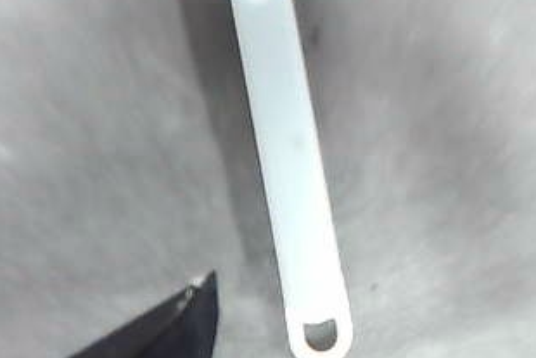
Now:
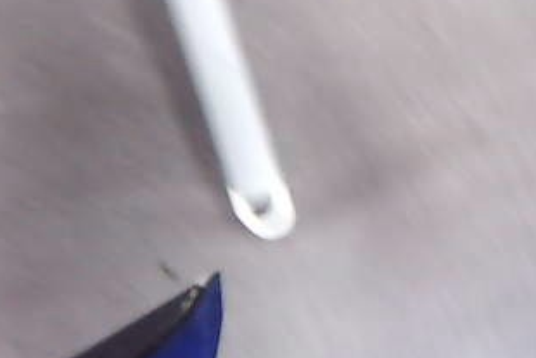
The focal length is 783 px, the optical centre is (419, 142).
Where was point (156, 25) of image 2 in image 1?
[222, 72]
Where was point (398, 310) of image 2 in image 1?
out of view
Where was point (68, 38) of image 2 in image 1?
[111, 80]
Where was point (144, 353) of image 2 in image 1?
on the gripper
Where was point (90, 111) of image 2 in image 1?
[127, 179]
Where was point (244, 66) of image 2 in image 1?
[324, 137]
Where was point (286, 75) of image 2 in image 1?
[374, 154]
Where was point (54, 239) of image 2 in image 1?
[60, 345]
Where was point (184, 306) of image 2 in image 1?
on the gripper
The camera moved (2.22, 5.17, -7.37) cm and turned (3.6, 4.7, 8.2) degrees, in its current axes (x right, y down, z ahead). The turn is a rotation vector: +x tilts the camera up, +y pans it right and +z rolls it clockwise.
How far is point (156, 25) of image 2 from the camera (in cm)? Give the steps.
Match in image 1: (222, 72)
Lens distortion: small
Without the rotation = (222, 72) rotated by (-3.6, -4.7, -8.2) degrees = (148, 154)
Disparity in y = 154 - 25 = 129 px
Pixels from centre = 154 - 142 = 12 px
Depth = (focal length × move down - pixels from centre × move ahead) / disparity = (783 × 5.17 - 12 × (-7.37)) / 129 = (4048.11 - (-88.44)) / 129 = 4136.55 / 129 = 32.1 cm
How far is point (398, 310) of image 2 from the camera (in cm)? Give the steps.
Match in image 1: out of view, so can't triangulate
Estimated depth ≈ 31.0 cm
